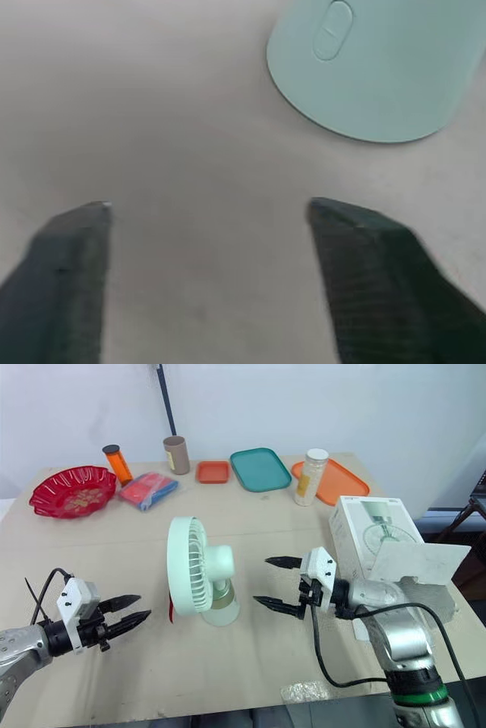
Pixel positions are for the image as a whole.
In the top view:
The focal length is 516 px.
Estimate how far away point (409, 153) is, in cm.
18.7
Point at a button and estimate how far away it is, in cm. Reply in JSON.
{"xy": [338, 26], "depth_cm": 16.7}
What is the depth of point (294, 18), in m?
0.184
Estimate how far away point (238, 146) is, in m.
0.180
